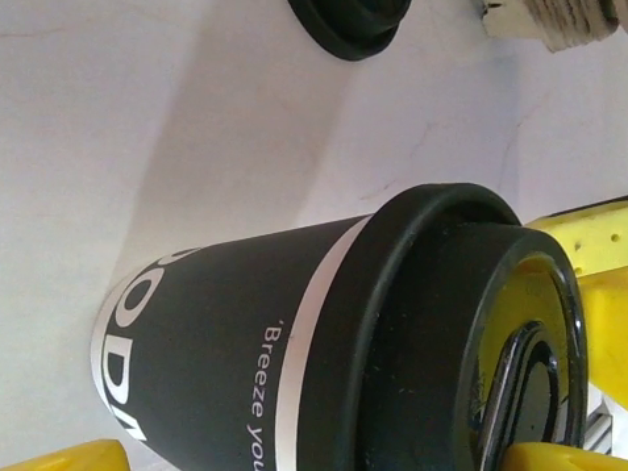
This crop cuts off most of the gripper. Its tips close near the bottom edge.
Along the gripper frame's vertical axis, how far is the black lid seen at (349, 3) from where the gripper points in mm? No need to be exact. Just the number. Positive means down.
-80
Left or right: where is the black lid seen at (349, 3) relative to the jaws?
right
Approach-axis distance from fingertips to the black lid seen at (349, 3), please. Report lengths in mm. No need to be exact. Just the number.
175
